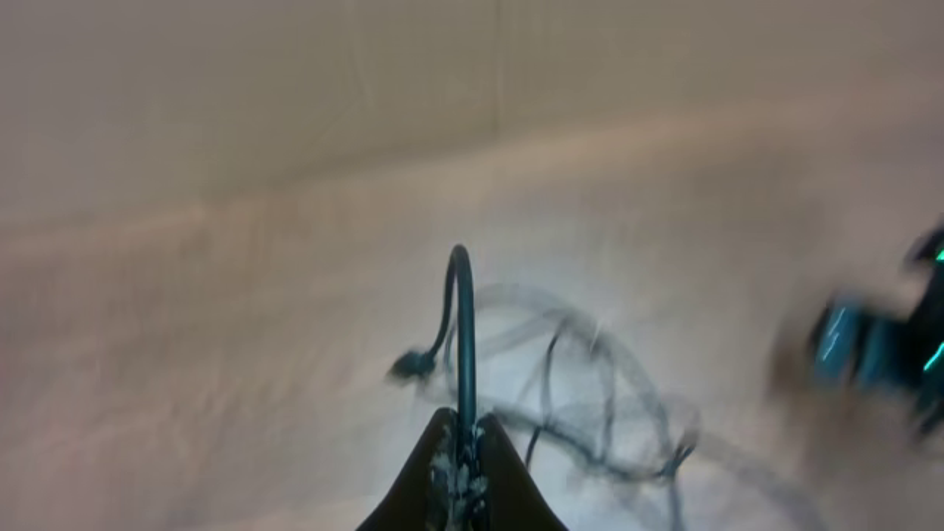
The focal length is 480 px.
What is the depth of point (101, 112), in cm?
45.7
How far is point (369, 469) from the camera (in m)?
0.451
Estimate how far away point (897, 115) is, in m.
0.582
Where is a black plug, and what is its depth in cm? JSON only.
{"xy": [415, 366], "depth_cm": 48.8}
